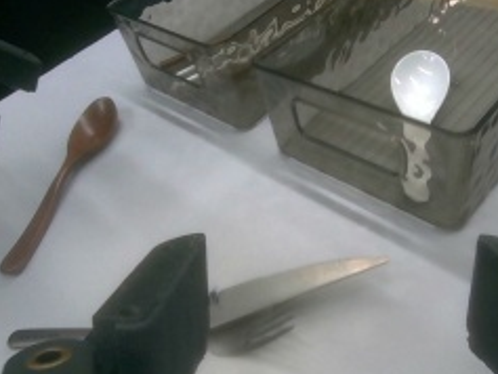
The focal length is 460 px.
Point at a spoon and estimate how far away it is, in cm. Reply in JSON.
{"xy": [93, 133], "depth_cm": 38.7}
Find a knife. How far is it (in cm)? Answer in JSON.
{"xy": [238, 301], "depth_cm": 25.2}
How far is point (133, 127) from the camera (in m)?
0.405
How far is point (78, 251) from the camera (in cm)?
32.4
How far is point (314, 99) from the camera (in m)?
0.268
